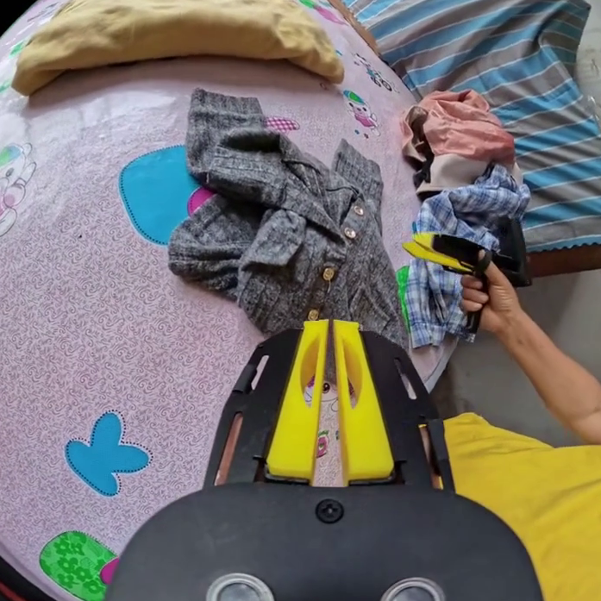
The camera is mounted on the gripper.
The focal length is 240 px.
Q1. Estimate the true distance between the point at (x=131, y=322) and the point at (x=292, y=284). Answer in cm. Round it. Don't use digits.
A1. eighteen centimetres

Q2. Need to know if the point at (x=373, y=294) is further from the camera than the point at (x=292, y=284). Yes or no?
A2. yes

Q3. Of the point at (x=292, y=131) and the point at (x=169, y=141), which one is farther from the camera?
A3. the point at (x=292, y=131)

